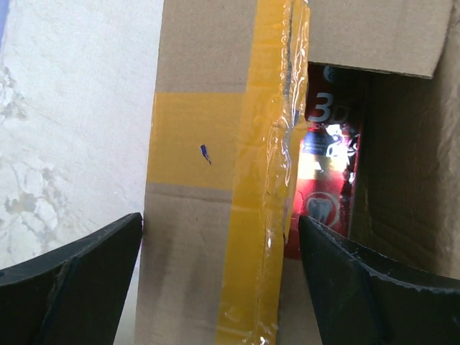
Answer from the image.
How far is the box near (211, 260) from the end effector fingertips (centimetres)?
The gap from the gripper tips to the box near (211, 260) is around 2.0 centimetres.
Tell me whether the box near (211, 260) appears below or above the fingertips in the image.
The box near (211, 260) appears below the fingertips in the image.
